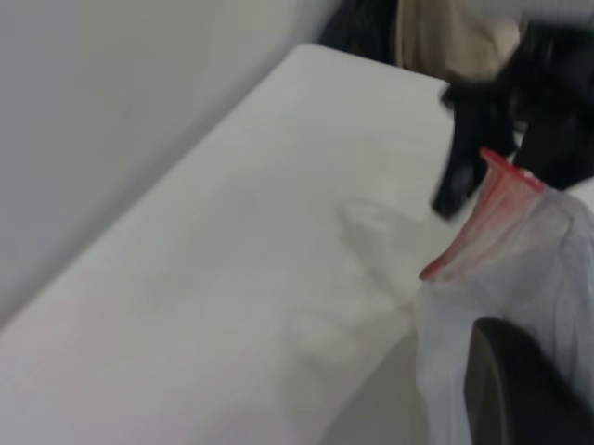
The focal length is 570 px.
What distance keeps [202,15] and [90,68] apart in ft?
0.492

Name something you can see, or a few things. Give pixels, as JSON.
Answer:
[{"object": "red strip", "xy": [463, 238]}, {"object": "bag", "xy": [538, 278]}]

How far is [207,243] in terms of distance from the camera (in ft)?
1.351

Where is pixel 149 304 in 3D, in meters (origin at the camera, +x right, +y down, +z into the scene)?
(-0.101, 0.049, 0.374)

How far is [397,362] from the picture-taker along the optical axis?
1.156 ft

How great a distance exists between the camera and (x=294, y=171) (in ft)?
1.653

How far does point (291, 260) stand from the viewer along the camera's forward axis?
0.408m

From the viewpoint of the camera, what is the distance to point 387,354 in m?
0.355

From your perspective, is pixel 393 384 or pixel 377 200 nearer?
pixel 393 384

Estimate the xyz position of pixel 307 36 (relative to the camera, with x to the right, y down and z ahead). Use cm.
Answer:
(0.6, -26.3, 77.9)

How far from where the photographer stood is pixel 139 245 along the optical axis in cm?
41.2

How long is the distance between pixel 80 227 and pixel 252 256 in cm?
17.1

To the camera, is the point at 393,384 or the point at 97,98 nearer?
the point at 393,384

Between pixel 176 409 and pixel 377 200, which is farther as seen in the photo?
pixel 377 200

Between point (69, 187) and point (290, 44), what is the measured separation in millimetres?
392

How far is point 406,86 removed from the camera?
716 millimetres

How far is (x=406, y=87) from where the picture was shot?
0.713 meters

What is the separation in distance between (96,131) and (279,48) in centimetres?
33.0
